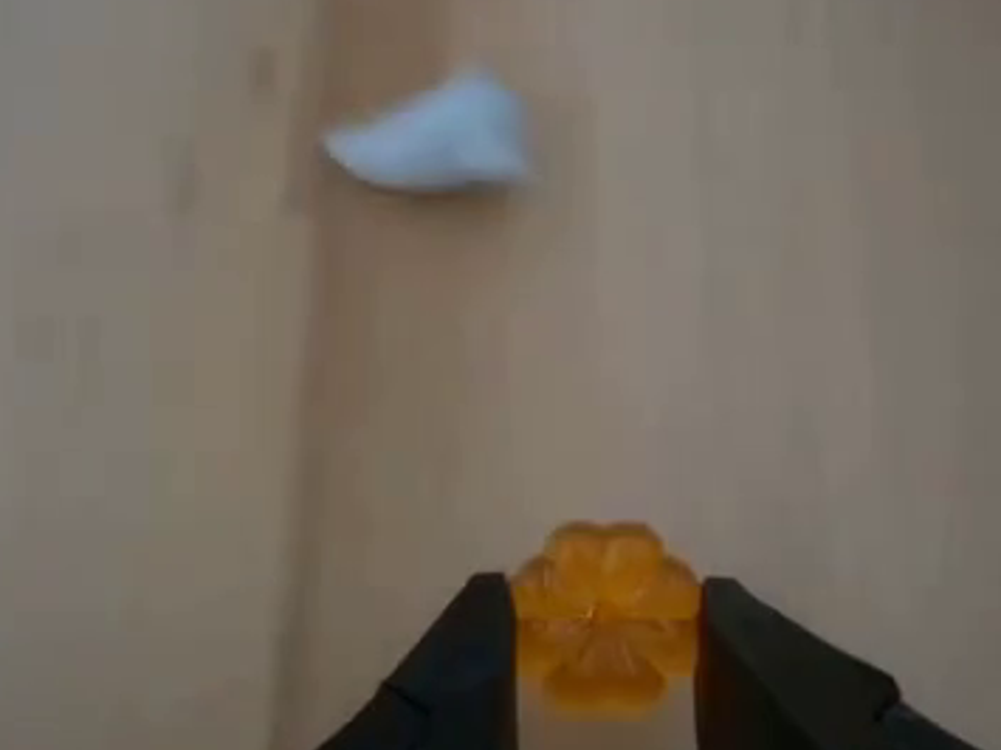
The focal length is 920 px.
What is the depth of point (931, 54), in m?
0.16
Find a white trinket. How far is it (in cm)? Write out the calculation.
Position in the image: (430, 139)
Edge pixels: (322, 147), (527, 123)
Apparent size = √((527 − 322)² + (147 − 123)²) = 206 px
Real size ≈ 3.3 cm
Depth = focal length × real size / apparent size = 920 × 3.3 / 206 = 14.7 cm
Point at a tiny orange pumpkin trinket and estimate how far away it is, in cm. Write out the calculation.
Position in the image: (604, 616)
Edge pixels: (607, 523), (607, 714)
Apparent size = 714 − 523 = 191 px
Real size ≈ 2.2 cm
Depth = focal length × real size / apparent size = 920 × 2.2 / 191 = 10.6 cm
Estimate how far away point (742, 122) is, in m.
0.15
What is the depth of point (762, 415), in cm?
14.0
